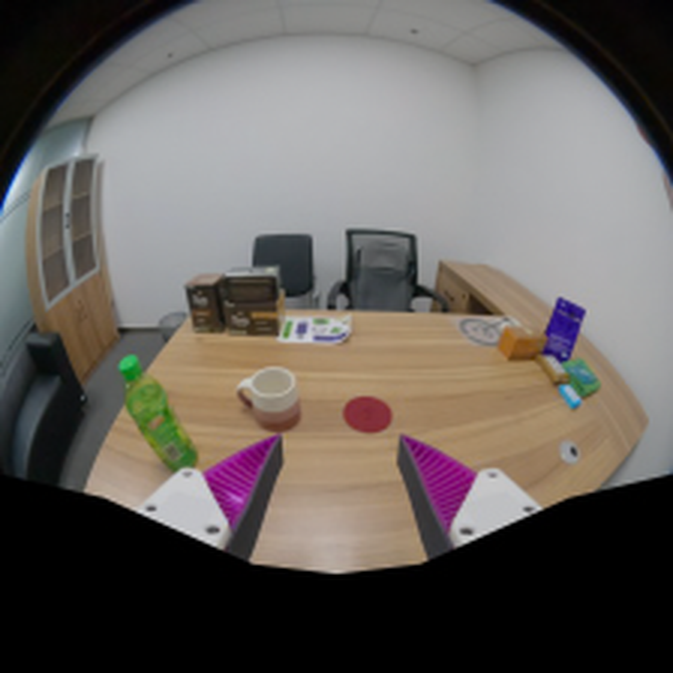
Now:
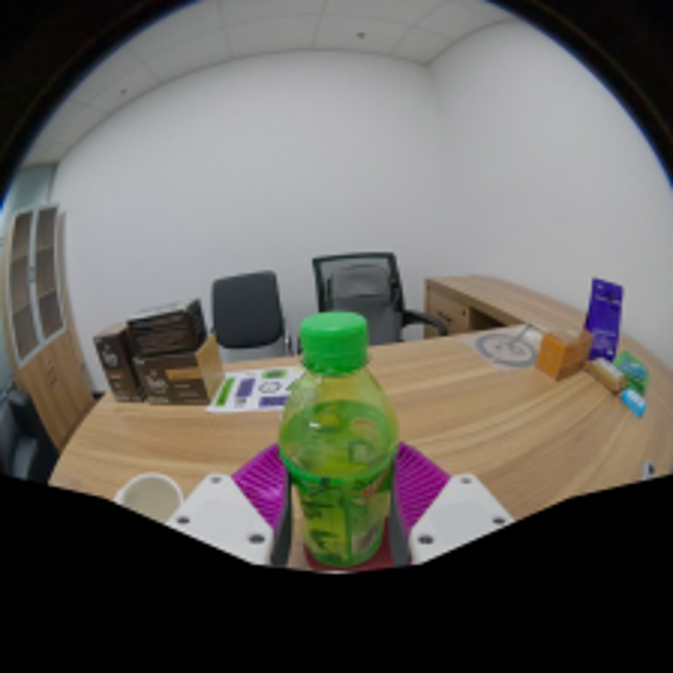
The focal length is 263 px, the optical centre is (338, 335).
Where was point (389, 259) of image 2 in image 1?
[410, 240]
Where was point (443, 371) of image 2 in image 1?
[430, 336]
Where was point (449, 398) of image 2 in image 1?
[430, 352]
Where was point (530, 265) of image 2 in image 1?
[530, 268]
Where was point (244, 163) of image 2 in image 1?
[293, 136]
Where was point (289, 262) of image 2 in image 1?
[324, 228]
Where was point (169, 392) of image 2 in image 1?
[249, 326]
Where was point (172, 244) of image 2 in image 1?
[218, 199]
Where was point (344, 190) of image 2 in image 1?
[380, 172]
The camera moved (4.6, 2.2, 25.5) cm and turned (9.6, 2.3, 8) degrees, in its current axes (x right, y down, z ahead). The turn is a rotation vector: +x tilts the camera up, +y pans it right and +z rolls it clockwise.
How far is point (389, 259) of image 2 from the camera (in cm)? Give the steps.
Same point in image 1: (410, 240)
Lens distortion: too large to triangulate
Depth: about 127.7 cm
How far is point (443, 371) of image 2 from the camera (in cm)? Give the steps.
Same point in image 1: (430, 336)
Lens distortion: too large to triangulate
Depth: about 45.0 cm
